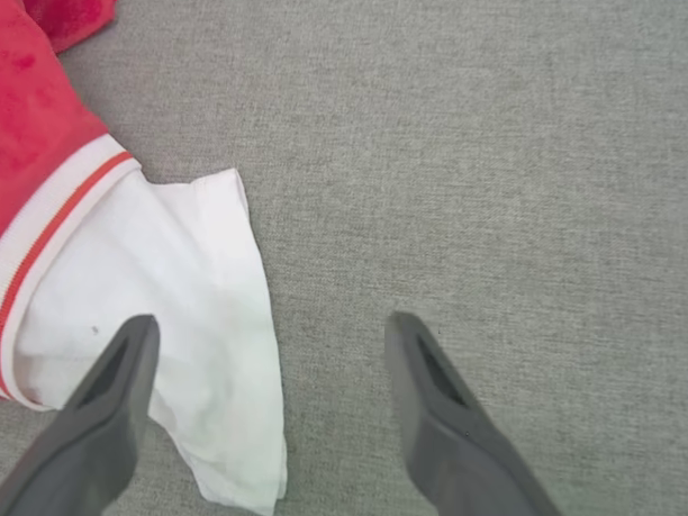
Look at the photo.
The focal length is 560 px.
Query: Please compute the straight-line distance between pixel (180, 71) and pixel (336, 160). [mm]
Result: approx. 87 mm
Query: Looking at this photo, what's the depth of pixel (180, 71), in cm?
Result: approx. 24.1 cm
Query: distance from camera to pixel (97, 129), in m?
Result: approx. 0.197 m
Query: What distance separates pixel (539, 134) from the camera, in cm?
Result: approx. 21.9 cm
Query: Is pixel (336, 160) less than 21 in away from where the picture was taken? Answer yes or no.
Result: yes
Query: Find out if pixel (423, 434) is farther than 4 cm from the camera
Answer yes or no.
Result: yes
